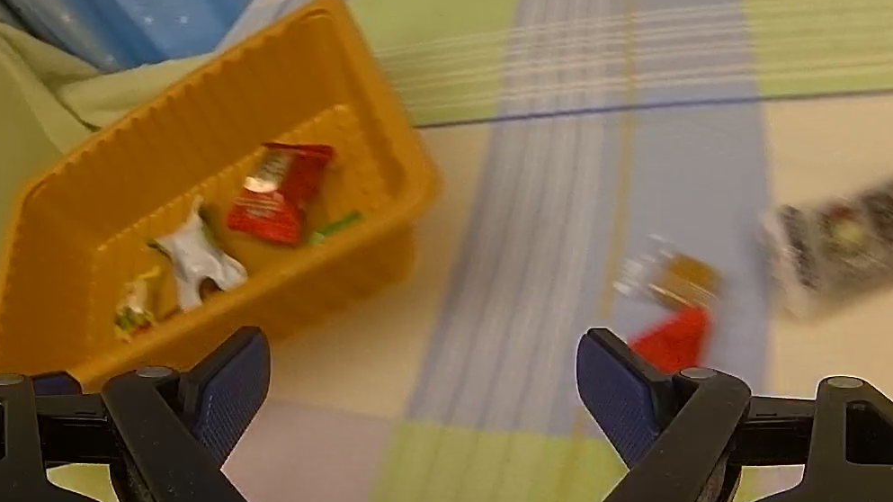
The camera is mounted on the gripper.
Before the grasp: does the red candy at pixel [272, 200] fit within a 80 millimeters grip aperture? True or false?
True.
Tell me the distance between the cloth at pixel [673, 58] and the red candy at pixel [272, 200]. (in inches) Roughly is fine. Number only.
9
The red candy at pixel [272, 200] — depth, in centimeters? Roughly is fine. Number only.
36
